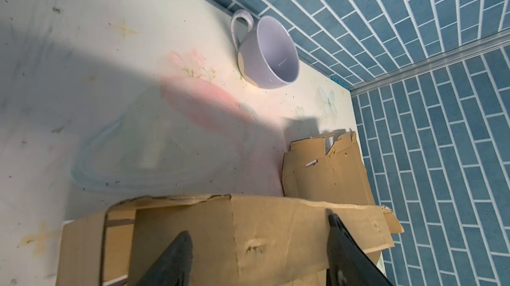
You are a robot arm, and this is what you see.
<question>How far should you strafe to line up with the pale mug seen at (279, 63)?
A: 5cm to the left B: 5cm to the right</question>
<answer>B: 5cm to the right</answer>
<question>The box seen at (244, 257): lateral and vertical shift needed to align the TCP?
A: 1cm to the left; 2cm down B: 1cm to the left; 2cm up</question>
<answer>A: 1cm to the left; 2cm down</answer>
<question>After a 20cm push forward along its pointing axis, is the end effector still shy of the pale mug?
A: Yes B: No</question>
<answer>A: Yes</answer>
